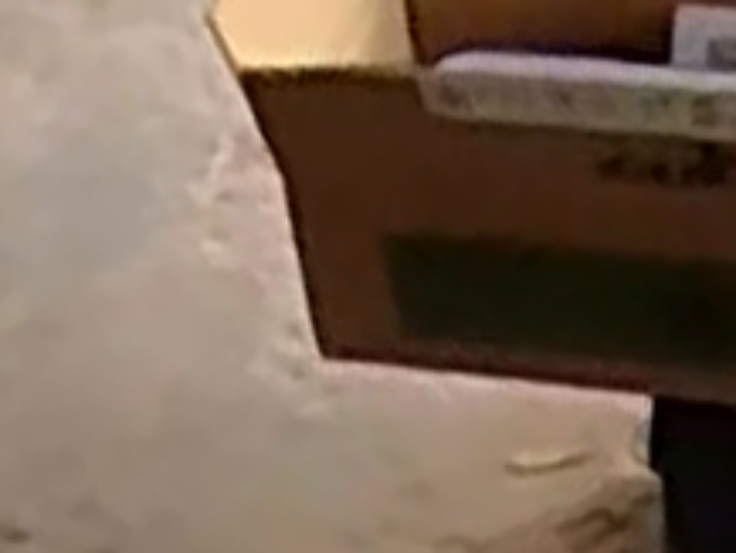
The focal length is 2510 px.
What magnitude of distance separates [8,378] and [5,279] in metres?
0.089

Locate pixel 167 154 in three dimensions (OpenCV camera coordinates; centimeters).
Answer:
(-11.1, -6.8, 140.3)

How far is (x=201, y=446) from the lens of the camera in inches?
50.16

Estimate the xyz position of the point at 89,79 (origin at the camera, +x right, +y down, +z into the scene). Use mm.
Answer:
(-163, -115, 1486)

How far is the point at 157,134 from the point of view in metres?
1.416

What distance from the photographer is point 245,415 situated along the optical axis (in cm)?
128.0

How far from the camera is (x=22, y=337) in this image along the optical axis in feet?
4.457

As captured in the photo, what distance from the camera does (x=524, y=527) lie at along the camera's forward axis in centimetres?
119.4

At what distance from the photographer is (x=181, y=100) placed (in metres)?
1.444

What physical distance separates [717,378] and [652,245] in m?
0.080

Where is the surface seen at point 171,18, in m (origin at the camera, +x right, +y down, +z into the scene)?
(-0.119, -0.157, 1.541)

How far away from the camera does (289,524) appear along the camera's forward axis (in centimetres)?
122.1

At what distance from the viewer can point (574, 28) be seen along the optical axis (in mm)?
1078

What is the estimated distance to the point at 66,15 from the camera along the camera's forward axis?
1.552 metres

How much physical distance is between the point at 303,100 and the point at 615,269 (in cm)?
13.4
